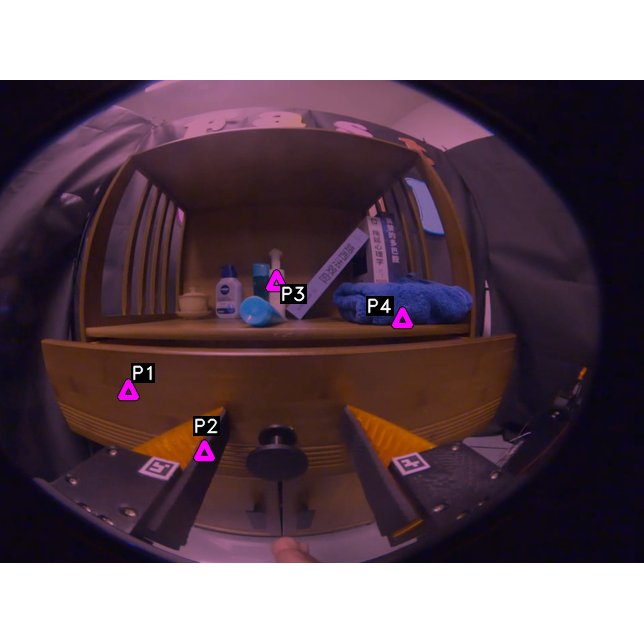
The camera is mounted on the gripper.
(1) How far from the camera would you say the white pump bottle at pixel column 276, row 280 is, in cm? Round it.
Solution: Maybe 48 centimetres.
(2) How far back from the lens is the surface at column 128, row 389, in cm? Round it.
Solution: Close to 13 centimetres.
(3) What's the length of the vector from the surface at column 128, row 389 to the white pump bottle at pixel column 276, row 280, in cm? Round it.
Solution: ~40 centimetres
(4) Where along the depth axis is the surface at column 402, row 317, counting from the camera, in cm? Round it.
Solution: Around 24 centimetres.
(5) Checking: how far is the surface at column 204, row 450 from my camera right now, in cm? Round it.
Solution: The camera is 8 centimetres from the surface at column 204, row 450.
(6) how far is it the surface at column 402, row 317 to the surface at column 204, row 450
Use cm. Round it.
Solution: Roughly 23 centimetres in a straight line.
